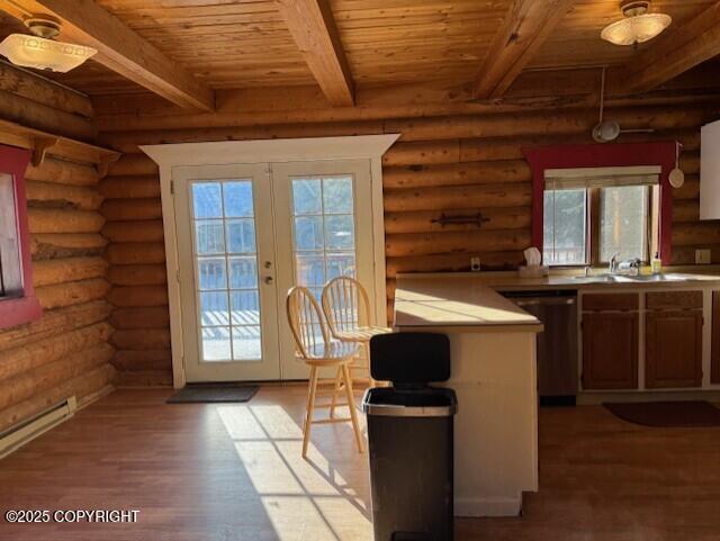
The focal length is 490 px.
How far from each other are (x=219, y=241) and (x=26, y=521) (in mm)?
2395

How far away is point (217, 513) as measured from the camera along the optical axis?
93.8 inches

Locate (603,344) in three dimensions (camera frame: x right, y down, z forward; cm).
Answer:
(175, 53, 355)

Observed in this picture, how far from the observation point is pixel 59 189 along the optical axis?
3.73 metres

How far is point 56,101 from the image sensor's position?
12.3 feet

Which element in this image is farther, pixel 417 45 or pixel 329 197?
pixel 329 197

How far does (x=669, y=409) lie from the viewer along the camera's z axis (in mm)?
3457

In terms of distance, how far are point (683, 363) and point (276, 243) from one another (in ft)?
10.6

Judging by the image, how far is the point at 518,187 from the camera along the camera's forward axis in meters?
4.06

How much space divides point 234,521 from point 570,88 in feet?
12.6

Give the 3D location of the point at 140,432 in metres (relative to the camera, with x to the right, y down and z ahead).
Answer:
(-1.51, 1.11, 3.38)

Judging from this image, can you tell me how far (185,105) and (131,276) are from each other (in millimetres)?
1545

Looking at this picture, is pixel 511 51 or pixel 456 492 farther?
pixel 511 51

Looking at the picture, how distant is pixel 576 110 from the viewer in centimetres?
398

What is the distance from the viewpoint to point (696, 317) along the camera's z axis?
3486 mm

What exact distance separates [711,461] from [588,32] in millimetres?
2639

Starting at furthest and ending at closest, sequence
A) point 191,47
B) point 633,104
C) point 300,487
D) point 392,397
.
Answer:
1. point 633,104
2. point 191,47
3. point 300,487
4. point 392,397

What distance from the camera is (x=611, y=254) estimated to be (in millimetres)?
4117

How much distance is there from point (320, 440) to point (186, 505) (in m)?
0.94

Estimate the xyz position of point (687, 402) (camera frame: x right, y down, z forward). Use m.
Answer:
(2.39, 0.96, 3.59)

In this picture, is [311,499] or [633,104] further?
[633,104]

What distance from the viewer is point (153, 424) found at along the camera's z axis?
351 centimetres

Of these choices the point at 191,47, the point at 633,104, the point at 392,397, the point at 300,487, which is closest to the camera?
the point at 392,397
